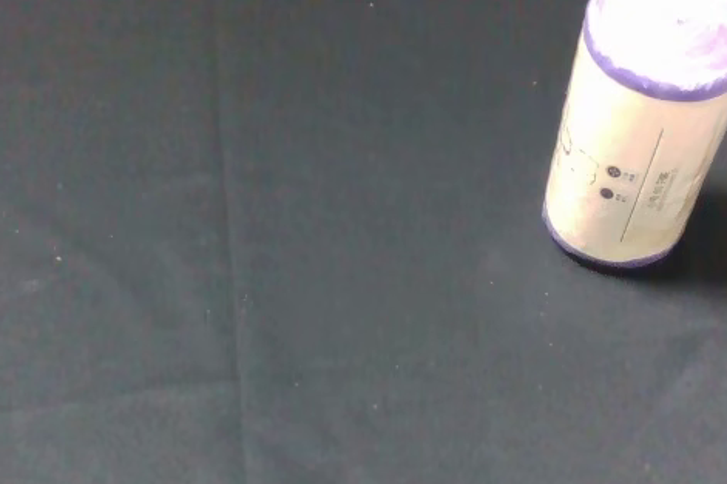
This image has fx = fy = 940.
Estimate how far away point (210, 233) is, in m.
0.439
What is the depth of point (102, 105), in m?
0.481
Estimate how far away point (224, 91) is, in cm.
48.7
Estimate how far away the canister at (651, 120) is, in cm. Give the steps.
True span ≈ 6.2 cm
Edge pixels: (565, 100), (723, 138)
Span in pixels = √((723 - 565)² + (138 - 100)²) = 163 px
Distance = focal length × true span / span in pixels = 940 × 6.2 / 163 = 35.8 cm
